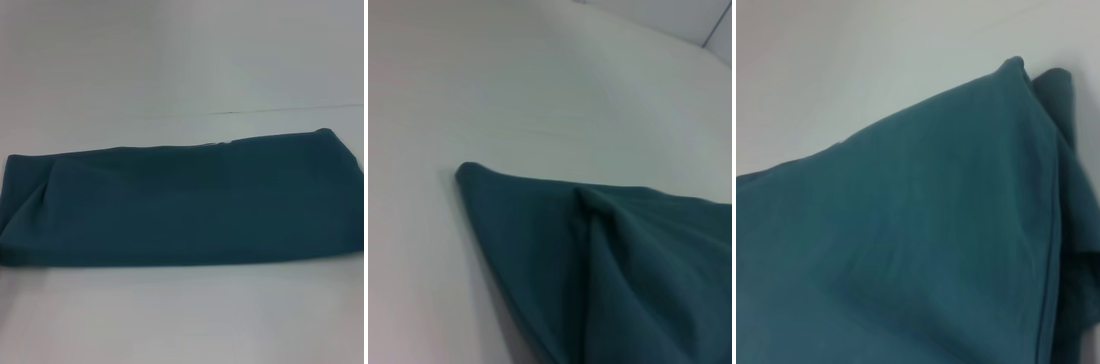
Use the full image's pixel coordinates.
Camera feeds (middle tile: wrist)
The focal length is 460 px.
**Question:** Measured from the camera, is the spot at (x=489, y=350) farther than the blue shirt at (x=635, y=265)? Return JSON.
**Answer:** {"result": false}

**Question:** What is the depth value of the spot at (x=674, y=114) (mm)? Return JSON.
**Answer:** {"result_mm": 667}

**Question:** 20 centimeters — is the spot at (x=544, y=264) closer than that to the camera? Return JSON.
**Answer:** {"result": false}

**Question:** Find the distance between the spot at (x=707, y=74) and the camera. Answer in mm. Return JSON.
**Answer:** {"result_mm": 981}

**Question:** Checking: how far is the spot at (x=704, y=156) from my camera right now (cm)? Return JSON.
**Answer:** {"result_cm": 58.1}

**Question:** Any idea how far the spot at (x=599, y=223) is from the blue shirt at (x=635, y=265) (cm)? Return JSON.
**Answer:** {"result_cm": 4.7}

